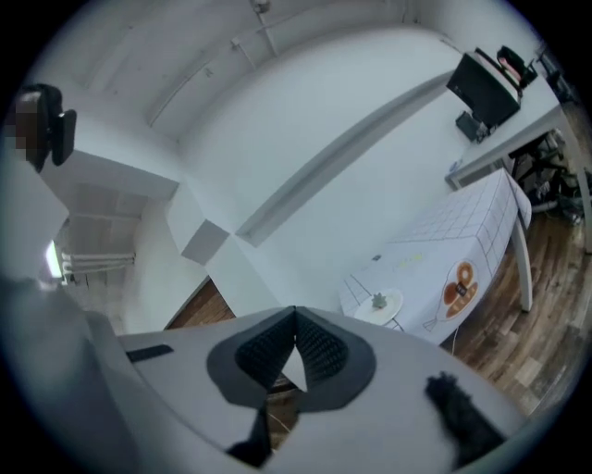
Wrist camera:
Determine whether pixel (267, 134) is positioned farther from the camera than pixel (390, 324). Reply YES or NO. YES.
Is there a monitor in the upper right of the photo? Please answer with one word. Yes
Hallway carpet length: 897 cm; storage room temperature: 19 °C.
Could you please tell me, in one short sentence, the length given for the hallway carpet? The hallway carpet is 897 cm long.
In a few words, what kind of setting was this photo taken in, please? An indoor room
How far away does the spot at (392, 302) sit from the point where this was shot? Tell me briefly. About 289 millimeters.
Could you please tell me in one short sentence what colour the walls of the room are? The walls are white.
